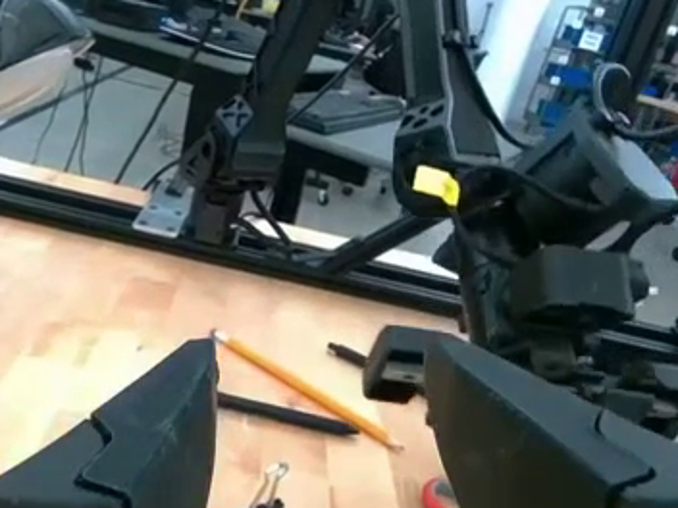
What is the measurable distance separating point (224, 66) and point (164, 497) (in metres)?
1.127

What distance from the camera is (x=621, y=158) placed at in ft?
1.199

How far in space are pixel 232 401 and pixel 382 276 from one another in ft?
1.055

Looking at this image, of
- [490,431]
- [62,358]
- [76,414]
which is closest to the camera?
[490,431]

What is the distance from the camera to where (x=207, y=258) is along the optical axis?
67.2 centimetres

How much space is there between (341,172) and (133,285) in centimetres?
59.1

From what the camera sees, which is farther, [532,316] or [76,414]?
[76,414]

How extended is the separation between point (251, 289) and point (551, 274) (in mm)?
373

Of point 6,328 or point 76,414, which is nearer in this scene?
point 76,414

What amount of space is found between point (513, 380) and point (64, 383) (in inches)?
16.16

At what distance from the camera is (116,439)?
0.217 feet

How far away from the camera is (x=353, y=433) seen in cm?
47.6

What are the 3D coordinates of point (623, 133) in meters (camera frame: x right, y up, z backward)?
(0.163, 0.070, -0.384)

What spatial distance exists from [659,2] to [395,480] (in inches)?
19.79

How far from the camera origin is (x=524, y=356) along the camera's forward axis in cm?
36.3

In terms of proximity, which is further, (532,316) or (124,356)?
(124,356)

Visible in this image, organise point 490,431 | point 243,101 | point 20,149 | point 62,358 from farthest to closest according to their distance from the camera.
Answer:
point 20,149, point 243,101, point 62,358, point 490,431

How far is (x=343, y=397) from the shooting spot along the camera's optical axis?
517 millimetres

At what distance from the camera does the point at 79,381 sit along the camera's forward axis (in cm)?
43.4

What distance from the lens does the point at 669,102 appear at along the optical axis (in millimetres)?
4999

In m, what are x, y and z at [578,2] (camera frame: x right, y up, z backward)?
(1.829, 1.944, -5.043)

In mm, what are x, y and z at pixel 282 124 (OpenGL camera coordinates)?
(-60, 133, -634)

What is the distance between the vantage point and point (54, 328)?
48.3 centimetres
